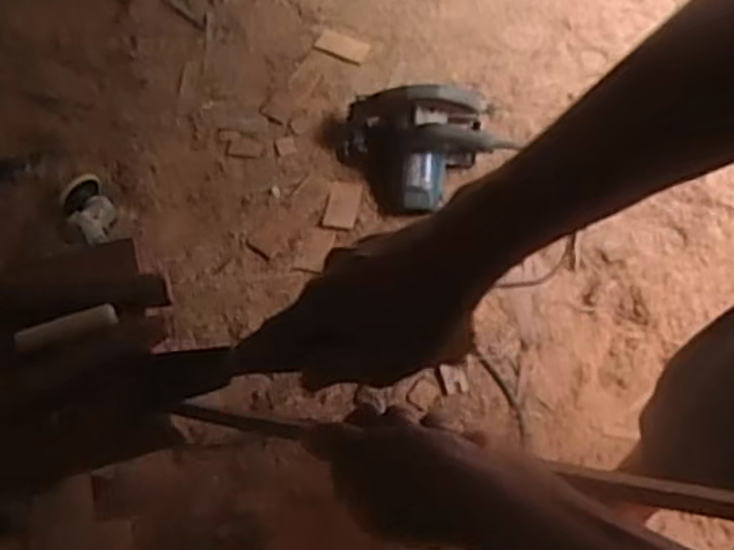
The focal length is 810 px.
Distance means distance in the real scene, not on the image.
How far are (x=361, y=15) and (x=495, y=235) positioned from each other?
4.285 feet

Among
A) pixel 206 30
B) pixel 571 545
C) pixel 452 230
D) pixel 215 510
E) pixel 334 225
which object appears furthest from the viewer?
pixel 206 30

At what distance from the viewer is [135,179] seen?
142.5 cm

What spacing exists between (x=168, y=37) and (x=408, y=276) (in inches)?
51.66

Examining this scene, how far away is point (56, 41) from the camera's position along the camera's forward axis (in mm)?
1551

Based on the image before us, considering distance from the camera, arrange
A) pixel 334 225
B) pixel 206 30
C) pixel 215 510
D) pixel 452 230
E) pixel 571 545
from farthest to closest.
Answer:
pixel 206 30 > pixel 334 225 > pixel 215 510 > pixel 452 230 > pixel 571 545

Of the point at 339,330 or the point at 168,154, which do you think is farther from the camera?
the point at 168,154

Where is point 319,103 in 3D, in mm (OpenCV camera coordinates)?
(-89, -324, 1504)

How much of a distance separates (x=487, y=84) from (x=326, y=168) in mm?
345

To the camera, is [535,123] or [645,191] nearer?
[645,191]

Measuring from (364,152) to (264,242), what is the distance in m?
0.241

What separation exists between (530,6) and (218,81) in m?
0.641

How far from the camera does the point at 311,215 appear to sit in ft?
4.598

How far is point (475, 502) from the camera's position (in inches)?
15.60

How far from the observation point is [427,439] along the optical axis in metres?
0.423

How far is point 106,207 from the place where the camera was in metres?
1.341

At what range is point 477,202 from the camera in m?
0.392

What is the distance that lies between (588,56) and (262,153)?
0.628 m

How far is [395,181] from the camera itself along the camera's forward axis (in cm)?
137.7

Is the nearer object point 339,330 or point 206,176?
point 339,330

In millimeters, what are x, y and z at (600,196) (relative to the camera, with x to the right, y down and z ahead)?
(108, -37, 380)

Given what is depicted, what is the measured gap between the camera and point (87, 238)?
1.352 metres

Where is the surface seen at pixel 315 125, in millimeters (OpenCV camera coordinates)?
(-95, -278, 1480)
